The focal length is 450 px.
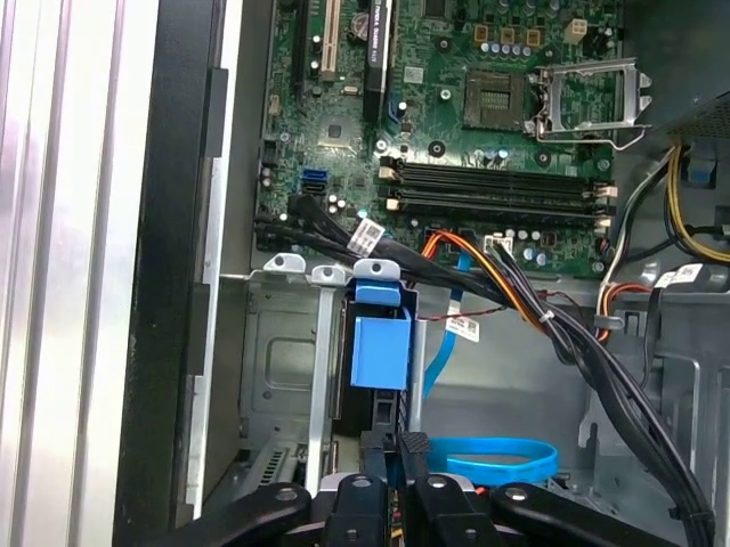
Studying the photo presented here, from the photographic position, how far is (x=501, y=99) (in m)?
0.32

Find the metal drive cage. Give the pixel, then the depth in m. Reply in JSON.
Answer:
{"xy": [275, 365], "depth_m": 0.320}

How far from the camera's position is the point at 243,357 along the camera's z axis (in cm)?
31.9

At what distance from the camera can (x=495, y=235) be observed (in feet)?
0.96

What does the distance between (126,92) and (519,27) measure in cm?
28.7

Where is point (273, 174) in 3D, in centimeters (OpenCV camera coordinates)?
(-6.0, -7.0, 30.4)

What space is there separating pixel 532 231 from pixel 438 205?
69 mm

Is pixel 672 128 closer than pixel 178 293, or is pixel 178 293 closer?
pixel 178 293

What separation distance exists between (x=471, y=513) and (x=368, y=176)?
0.25 meters

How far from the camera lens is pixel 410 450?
14.4 cm

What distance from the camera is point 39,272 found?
323 millimetres

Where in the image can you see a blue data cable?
(502, 459)

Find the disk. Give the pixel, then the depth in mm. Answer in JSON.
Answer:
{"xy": [376, 354], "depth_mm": 167}

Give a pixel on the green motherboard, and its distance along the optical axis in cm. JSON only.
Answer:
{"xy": [479, 127], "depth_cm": 31.3}

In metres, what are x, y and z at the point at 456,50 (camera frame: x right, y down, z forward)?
(0.066, -0.160, 0.316)

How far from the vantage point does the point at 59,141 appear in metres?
0.33

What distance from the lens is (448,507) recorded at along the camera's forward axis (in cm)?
10.2

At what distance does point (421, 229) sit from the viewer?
0.30 m

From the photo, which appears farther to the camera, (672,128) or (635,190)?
(635,190)

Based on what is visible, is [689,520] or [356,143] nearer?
[689,520]

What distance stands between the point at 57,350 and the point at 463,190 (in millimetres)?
307
